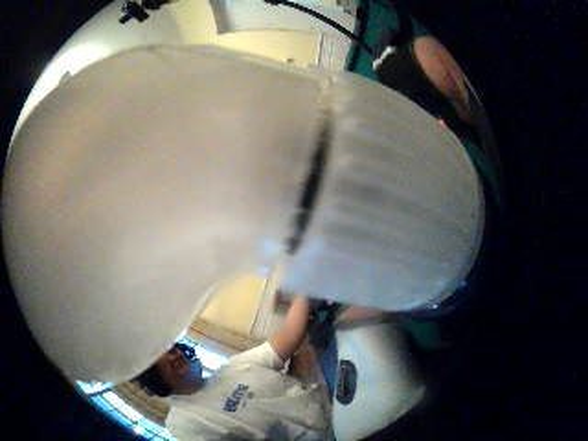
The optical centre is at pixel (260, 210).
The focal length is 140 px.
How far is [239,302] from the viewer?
7.909 feet

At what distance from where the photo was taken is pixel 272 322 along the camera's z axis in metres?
2.192

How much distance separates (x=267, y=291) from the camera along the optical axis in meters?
2.597

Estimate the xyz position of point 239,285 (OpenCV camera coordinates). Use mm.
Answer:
(-417, 1495, 2619)

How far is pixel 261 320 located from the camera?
86.99 inches

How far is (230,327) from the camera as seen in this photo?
81.69 inches

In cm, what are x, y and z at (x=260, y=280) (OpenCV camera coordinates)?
(-1.5, 141.6, 272.6)

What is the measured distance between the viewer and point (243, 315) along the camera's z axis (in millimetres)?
2258

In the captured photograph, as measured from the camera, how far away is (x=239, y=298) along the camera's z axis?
2.455 metres

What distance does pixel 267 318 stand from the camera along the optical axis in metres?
2.238

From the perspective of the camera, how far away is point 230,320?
2163mm
